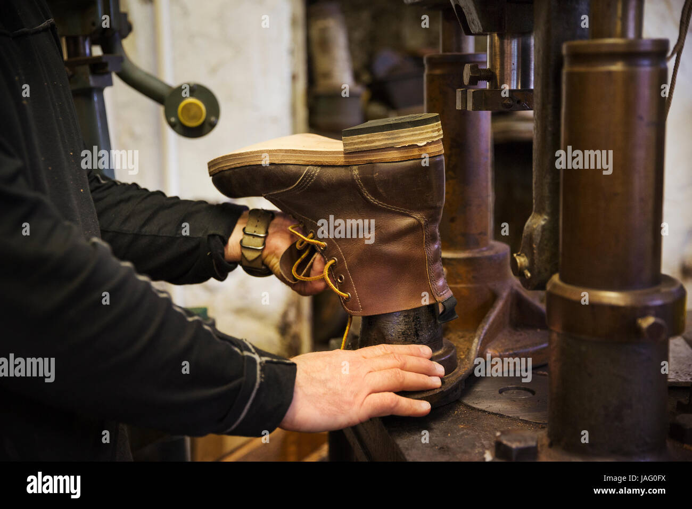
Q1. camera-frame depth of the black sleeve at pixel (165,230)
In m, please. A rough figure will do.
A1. about 1.6 metres

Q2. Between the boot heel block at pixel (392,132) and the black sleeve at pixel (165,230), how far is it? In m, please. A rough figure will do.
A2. about 0.4 metres

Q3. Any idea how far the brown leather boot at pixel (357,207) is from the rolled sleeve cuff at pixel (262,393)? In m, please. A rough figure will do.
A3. about 0.3 metres

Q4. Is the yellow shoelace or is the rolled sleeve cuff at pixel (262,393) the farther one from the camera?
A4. the yellow shoelace

